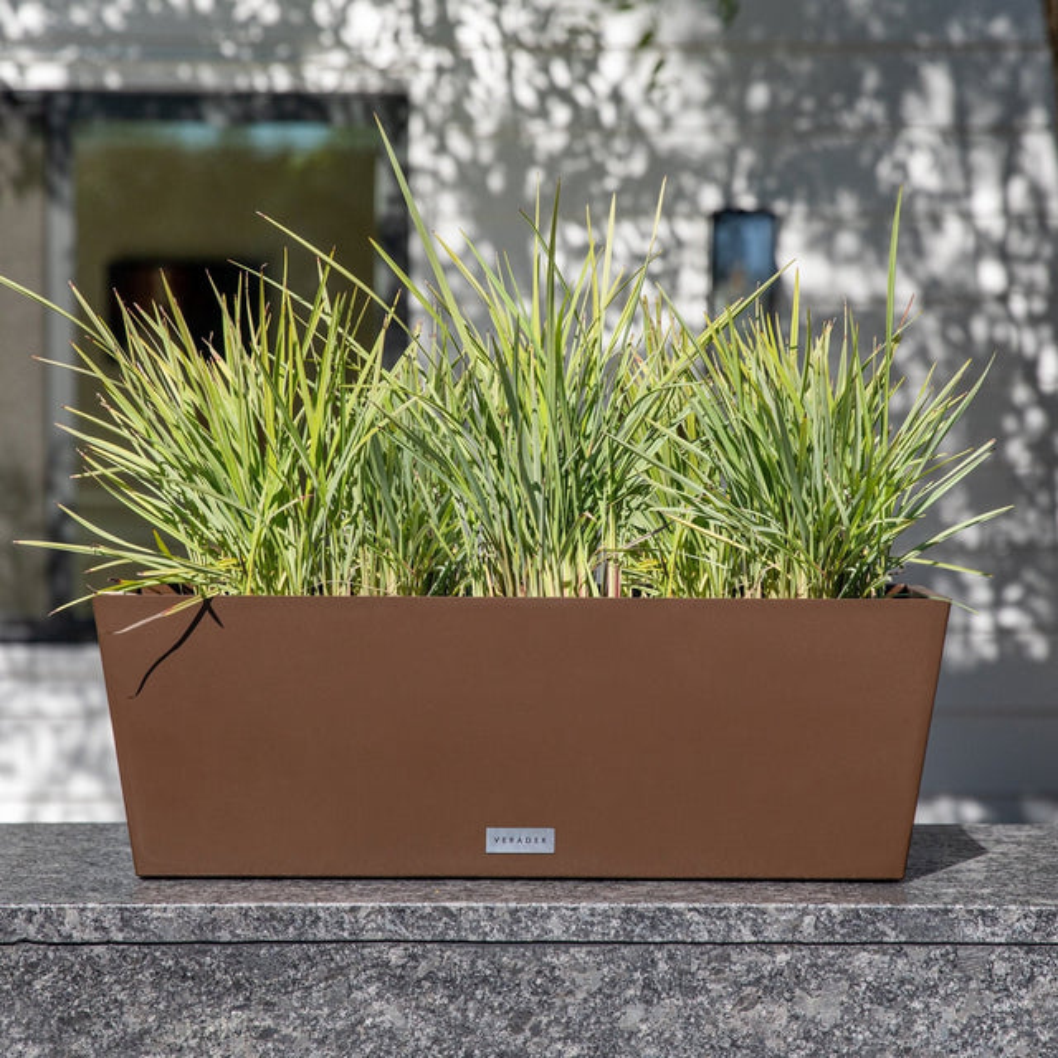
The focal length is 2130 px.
Query: Not the pixel distance, the real one: how far is the silver label plaque at x=519, y=840 from the brown planter at x=519, y=734, in m? Format: JSON
Result: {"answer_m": 0.09}
Query: What is the distance between the camera and the brown planter at x=519, y=734, in m? Format: JSON
Result: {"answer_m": 1.87}
Query: Quick one: depth of the silver label plaque, in m? Format: JSON
Result: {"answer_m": 1.88}
